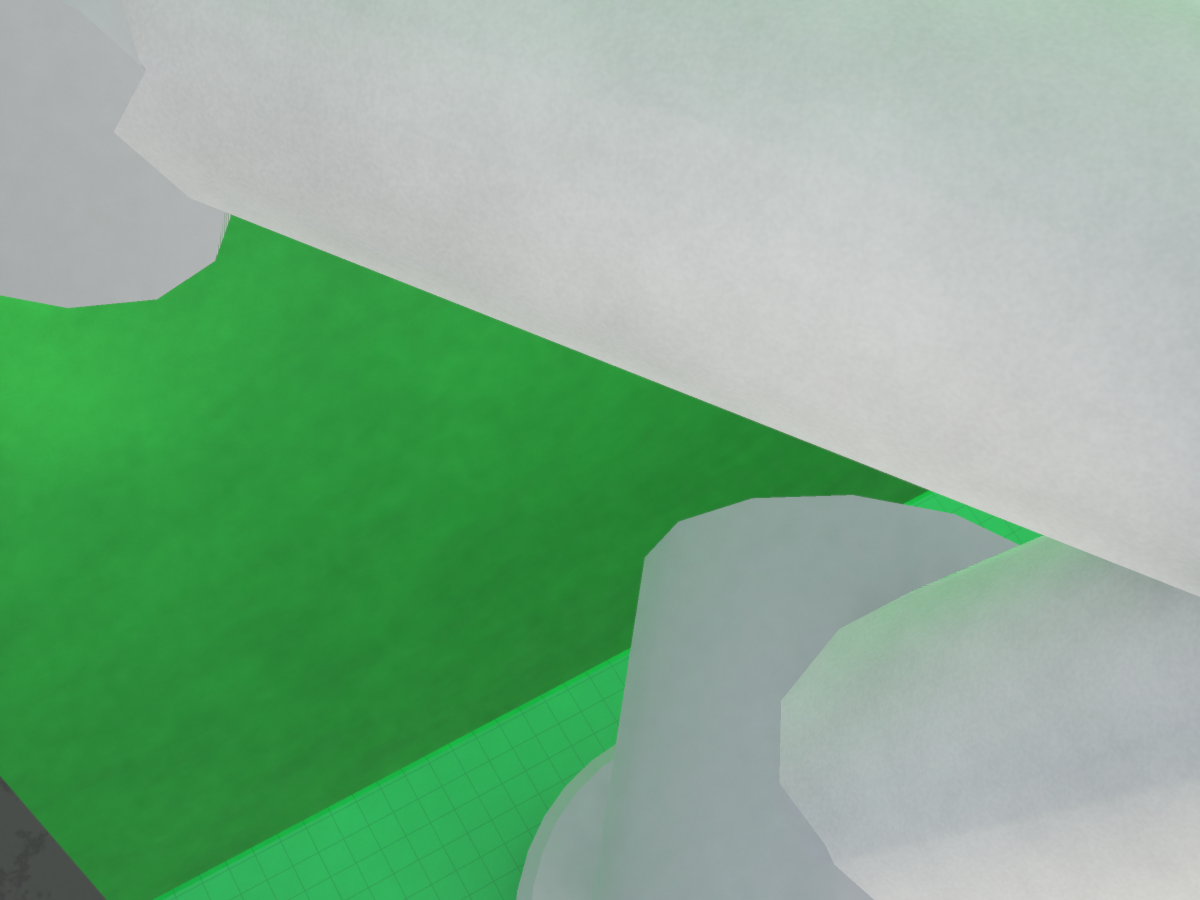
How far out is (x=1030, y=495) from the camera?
0.608 ft

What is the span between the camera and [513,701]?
1.171 metres

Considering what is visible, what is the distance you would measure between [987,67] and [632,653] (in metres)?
0.177

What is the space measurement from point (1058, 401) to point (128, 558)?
1.866 feet

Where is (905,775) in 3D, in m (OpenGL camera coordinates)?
(0.050, -0.053, -0.245)

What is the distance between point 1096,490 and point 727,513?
13.5cm

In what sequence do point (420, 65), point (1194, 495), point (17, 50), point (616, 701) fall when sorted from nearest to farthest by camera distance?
point (1194, 495)
point (420, 65)
point (17, 50)
point (616, 701)

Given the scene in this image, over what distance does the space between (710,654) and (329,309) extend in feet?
1.131

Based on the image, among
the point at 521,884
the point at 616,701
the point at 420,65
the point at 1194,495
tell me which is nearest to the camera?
the point at 1194,495

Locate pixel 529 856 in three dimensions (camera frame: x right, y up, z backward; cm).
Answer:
(-2.0, -11.2, -41.6)

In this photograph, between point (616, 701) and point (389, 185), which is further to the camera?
point (616, 701)

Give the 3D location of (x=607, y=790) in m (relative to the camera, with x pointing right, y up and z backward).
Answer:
(0.002, -0.096, -0.423)

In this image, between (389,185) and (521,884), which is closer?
(389,185)

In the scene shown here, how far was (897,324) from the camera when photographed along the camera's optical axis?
0.584ft

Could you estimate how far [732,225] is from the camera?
185 mm

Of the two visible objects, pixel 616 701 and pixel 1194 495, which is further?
pixel 616 701

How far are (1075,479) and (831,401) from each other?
31 millimetres

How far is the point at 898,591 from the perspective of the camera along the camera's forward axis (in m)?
0.288

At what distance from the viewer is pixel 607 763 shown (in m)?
0.427

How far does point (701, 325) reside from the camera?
0.640 feet

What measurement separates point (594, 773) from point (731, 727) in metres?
0.153

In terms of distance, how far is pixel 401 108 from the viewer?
0.203 meters

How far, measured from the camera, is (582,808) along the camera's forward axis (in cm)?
42.0
